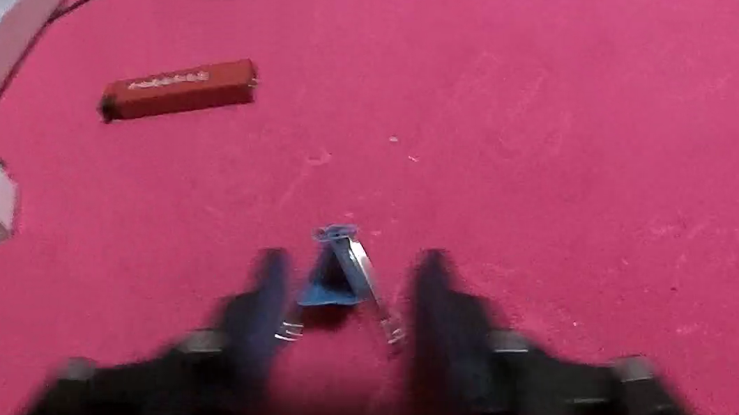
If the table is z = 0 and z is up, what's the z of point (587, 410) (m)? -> 0.041 metres
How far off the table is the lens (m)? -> 0.125 metres
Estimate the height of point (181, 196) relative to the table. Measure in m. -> 0.000 metres
